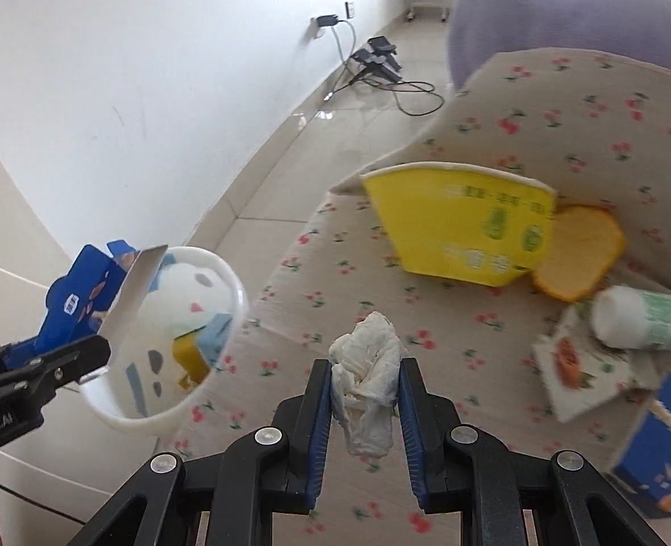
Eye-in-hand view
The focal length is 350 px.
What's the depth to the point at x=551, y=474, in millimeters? 56 millimeters
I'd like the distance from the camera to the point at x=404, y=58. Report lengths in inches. 57.5 inches
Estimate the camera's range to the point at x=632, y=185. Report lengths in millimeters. 153 millimeters
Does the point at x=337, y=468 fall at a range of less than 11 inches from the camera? yes
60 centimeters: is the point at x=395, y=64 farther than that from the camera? yes
